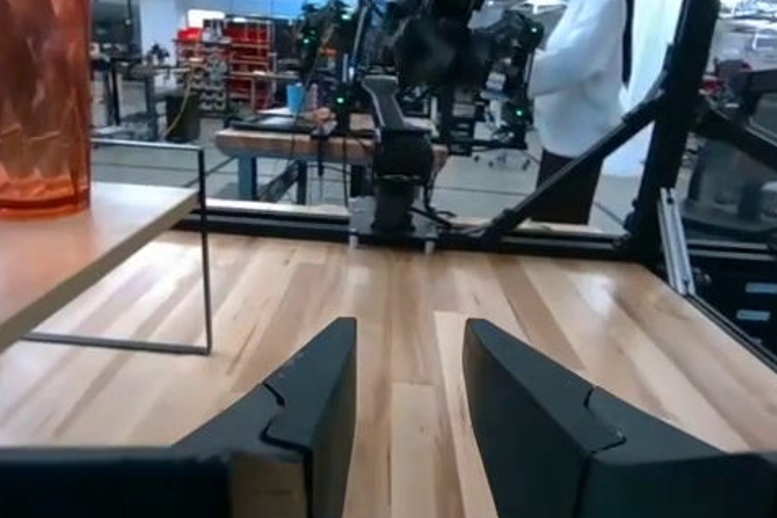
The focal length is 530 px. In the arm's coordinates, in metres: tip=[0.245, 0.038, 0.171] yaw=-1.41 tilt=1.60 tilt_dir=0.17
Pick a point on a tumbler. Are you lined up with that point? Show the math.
Tumbler: pixel (8, 75)
Where the gripper would land if lowered straight down: below the image
Error right in the image ≈ -0.219 m
Error up in the image ≈ 0.214 m
Image right, in the arm's axes = (cos(yaw), sin(yaw)) = (cos(-1.41), sin(-1.41)) = (0.160, -0.987)
Image up, in the arm's axes = (-sin(yaw), cos(yaw)) = (0.987, 0.160)
Move = error right * image right + error up * image up = -0.219 * (0.160, -0.987) + 0.214 * (0.987, 0.160) = (0.176, 0.250) m
Target = tip + move = (0.245, 0.038) + (0.176, 0.250) = (0.421, 0.288) m
Distance to move = sqrt(0.176^2 + 0.250^2) = 0.306 m
Lined up (within 0.02 m)? 0.306 >= 0.02, so no
